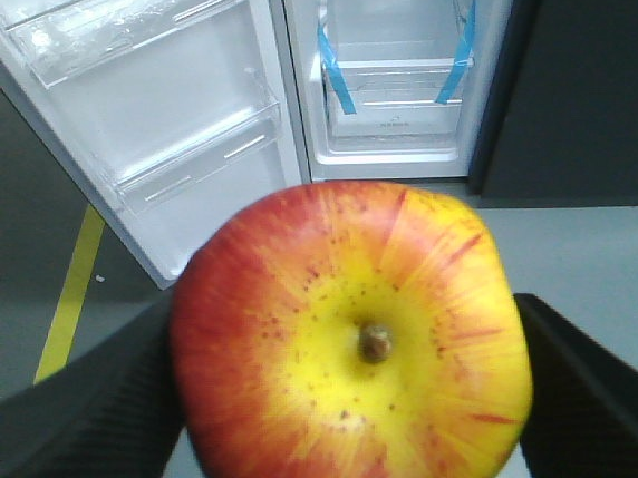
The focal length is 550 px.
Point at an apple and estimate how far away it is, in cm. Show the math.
Position in the image: (348, 341)
Edges: (170, 329), (521, 329)
Size in pixels = 521 - 170 = 351 px
Actual size ≈ 6.2 cm
Distance = focal length * actual size / size in pixels = 550 * 6.2 / 351 = 9.7 cm
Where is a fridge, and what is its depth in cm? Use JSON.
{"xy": [196, 79], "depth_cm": 81.0}
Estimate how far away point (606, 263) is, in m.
1.20
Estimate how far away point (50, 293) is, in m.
1.19
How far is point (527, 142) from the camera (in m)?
1.08
